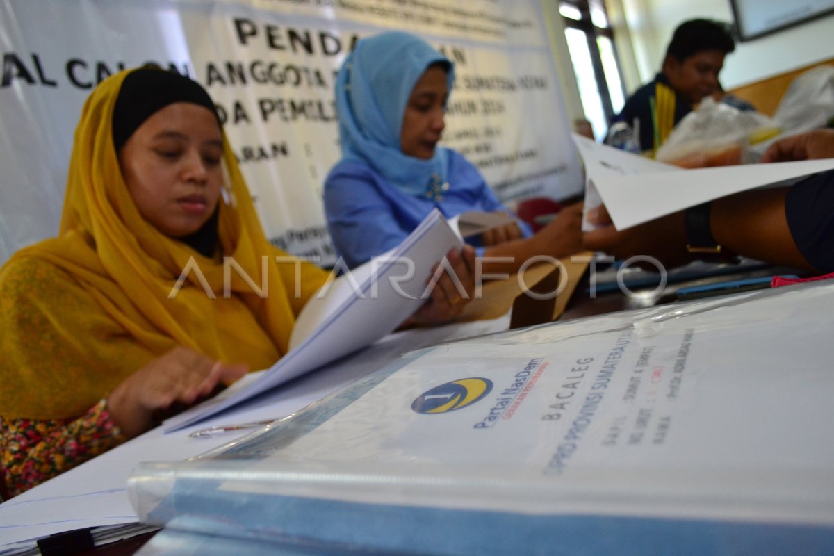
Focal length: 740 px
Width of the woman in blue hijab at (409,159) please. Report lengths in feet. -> About 1.2 ft, judging by the image.
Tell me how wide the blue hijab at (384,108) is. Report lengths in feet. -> Looks like 1.0 ft.
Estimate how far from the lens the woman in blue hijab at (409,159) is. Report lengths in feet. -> It's about 4.8 ft away.
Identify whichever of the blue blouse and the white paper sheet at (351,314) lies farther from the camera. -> That would be the blue blouse.
